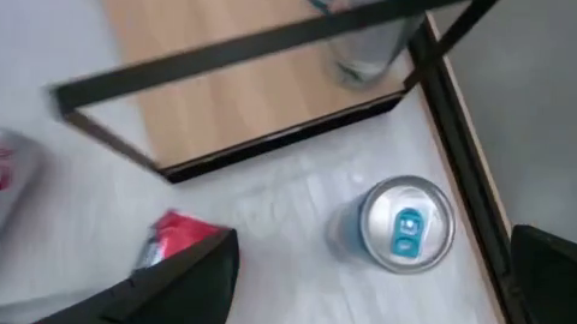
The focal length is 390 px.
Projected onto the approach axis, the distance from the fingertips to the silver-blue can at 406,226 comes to 8.6 cm.
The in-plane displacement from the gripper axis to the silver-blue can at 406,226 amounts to 2.6 cm to the right and 3.4 cm down.
